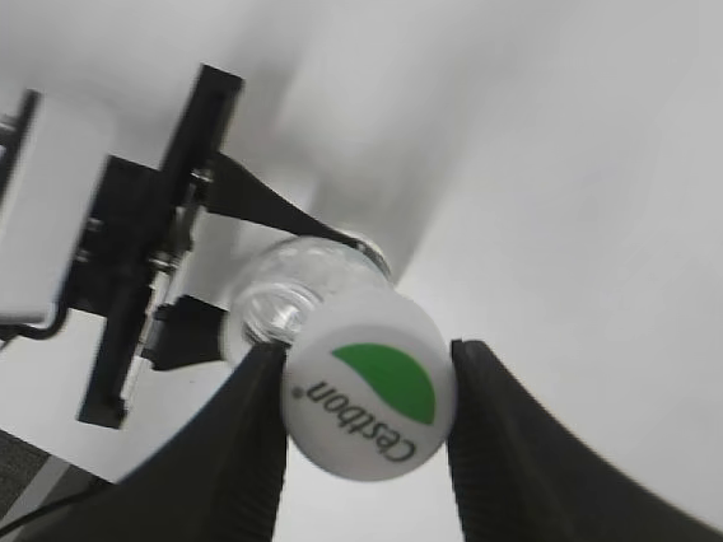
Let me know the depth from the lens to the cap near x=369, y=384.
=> 108 mm.
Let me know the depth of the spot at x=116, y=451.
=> 373 mm.
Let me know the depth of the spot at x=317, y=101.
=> 338 mm.
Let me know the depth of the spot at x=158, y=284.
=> 269 mm.
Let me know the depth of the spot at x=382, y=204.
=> 340 mm.
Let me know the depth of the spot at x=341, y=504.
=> 363 mm.
